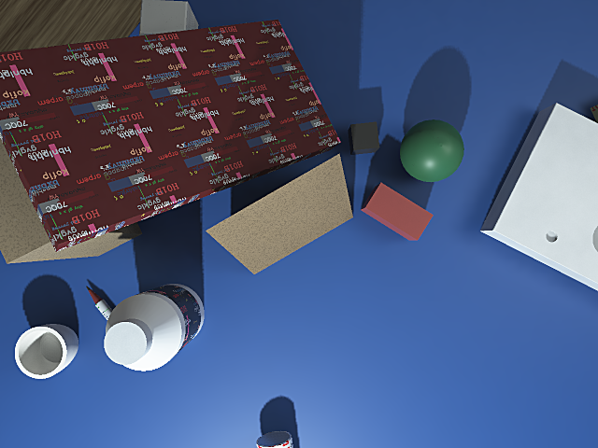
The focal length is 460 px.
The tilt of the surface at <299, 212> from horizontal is 68 degrees.
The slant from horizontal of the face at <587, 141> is 0 degrees.
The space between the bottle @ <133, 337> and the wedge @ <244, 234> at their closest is 5.7 cm.
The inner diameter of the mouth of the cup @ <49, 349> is 4.0 cm.
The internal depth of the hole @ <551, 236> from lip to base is 0.3 cm.
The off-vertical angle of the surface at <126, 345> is 90 degrees.
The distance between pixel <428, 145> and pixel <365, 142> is 5.9 cm.
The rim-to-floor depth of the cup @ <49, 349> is 2.8 cm.
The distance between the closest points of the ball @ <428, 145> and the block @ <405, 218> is 2.2 cm.
